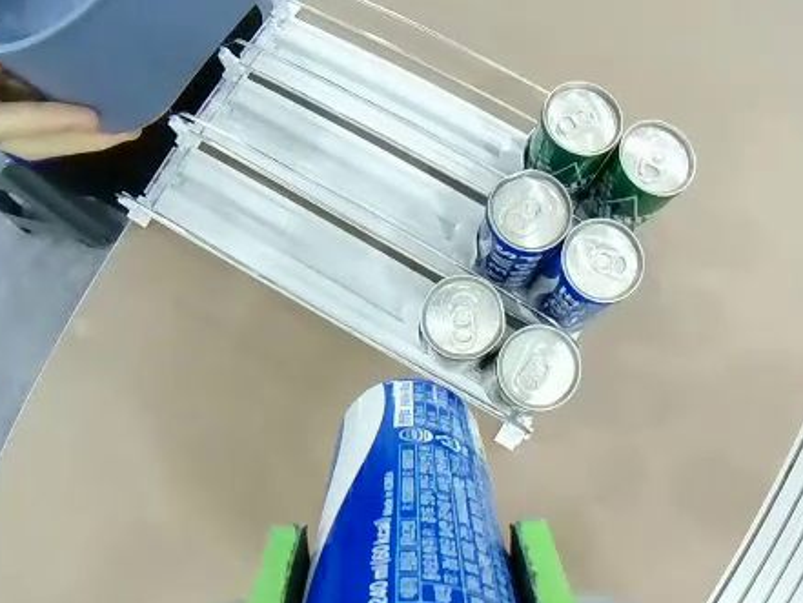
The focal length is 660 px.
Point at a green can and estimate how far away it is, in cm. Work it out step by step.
Location: (574, 137)
Edge pixels: (542, 113), (607, 154)
Size in the image = sqrt((607 - 542)^2 + (154 - 113)^2) = 77 px
Real size: about 4.8 cm
Distance = focal length * real size / size in the image = 660 * 4.8 / 77 = 41.1 cm
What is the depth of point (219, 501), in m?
0.512
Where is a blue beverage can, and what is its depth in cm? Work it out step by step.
Location: (598, 268)
Edge pixels: (560, 251), (621, 300)
Size in the image = sqrt((621 - 560)^2 + (300 - 251)^2) = 78 px
Real size: about 4.7 cm
Distance = focal length * real size / size in the image = 660 * 4.7 / 78 = 39.8 cm
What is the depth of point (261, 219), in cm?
52.7
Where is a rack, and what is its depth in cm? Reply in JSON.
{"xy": [339, 164], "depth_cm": 52.9}
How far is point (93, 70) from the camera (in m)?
0.220
